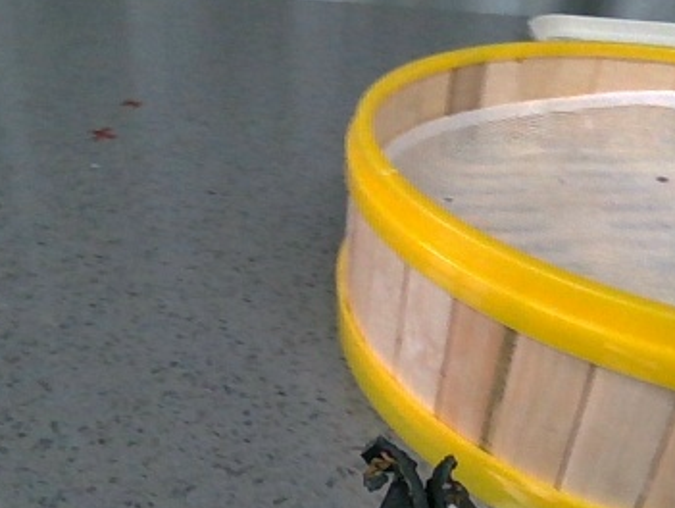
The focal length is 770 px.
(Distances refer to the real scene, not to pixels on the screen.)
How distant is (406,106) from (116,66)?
28.0 centimetres

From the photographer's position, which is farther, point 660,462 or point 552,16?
point 552,16

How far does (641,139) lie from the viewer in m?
0.328

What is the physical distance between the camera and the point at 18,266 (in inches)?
10.84

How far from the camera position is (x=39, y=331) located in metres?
0.240

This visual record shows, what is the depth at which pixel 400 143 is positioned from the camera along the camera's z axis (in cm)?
27.6

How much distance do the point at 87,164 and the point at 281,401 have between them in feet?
0.628

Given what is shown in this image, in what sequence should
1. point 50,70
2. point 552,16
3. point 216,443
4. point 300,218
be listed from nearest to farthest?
point 216,443
point 300,218
point 50,70
point 552,16

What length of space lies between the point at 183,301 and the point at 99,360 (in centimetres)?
4.0

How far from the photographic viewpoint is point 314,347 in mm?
240

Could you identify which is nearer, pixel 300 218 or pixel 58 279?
pixel 58 279

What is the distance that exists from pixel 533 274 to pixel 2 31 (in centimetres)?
51.5

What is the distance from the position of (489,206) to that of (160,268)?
0.119 metres

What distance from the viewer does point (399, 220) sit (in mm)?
185

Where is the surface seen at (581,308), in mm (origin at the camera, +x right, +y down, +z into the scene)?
(48, 11, 151)

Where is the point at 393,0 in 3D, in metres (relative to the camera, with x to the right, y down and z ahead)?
(0.049, -0.220, 0.701)

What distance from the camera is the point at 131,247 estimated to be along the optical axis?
11.45 inches

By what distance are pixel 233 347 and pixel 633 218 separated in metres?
0.147

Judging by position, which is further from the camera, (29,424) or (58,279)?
(58,279)

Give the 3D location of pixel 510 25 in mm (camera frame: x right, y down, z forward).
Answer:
(142, -186, 653)

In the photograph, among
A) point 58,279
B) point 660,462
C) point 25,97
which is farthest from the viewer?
point 25,97

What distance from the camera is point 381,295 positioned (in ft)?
0.661

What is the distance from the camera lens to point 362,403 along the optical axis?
0.712 ft
